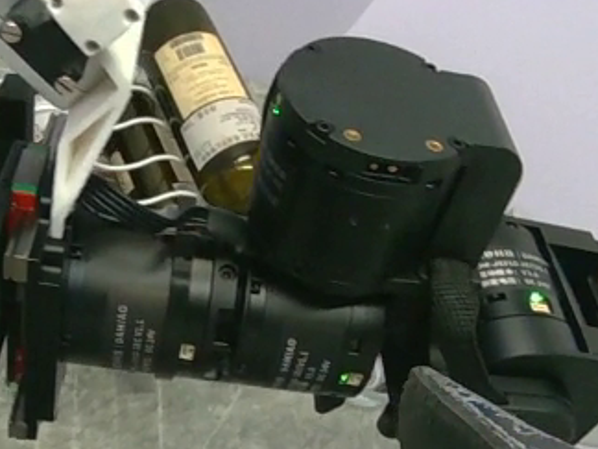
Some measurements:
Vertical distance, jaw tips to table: 38.6 centimeters.
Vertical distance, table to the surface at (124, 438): 0.0 centimeters.
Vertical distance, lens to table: 49.4 centimeters.
